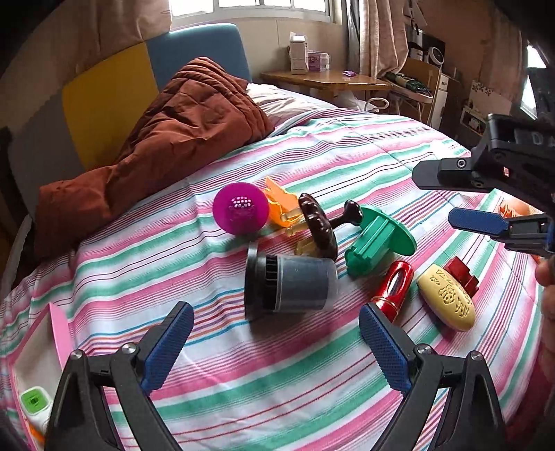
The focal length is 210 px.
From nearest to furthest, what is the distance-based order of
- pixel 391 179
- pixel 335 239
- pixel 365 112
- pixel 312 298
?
1. pixel 312 298
2. pixel 335 239
3. pixel 391 179
4. pixel 365 112

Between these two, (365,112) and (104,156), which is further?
(104,156)

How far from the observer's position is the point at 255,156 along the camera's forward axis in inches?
12.32

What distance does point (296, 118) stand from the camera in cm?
39.0

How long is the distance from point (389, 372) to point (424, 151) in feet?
1.43

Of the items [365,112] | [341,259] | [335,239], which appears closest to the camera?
[335,239]

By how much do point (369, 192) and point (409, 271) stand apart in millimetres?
131

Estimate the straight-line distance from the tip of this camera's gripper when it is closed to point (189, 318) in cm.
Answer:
5.4

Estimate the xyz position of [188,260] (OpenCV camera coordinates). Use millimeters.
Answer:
(-87, 19, 201)

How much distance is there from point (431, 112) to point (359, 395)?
7.007 feet

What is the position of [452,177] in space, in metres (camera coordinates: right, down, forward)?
(0.095, -0.035, 0.081)

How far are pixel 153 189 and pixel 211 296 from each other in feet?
0.64

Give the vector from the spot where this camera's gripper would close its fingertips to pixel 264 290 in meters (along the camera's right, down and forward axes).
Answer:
(-0.007, -0.004, 0.004)

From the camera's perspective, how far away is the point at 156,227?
0.762ft

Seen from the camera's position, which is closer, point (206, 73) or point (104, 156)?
point (206, 73)

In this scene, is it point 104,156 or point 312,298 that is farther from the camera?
point 104,156

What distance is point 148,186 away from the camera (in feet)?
0.85

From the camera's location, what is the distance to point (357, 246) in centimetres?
16.4

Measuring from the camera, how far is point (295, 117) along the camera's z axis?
0.39 metres

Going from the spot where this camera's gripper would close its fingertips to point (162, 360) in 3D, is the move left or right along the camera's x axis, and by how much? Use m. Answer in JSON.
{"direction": "left", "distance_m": 0.048}

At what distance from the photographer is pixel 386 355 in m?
0.08

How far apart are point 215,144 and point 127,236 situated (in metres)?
0.19

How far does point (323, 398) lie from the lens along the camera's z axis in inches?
4.68

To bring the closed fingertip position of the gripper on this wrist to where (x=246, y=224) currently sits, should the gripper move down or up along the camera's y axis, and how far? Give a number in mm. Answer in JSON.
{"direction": "up", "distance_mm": 52}

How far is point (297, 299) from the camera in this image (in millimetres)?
139

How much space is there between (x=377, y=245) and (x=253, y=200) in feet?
0.40

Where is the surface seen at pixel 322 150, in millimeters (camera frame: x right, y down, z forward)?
(76, -148, 313)
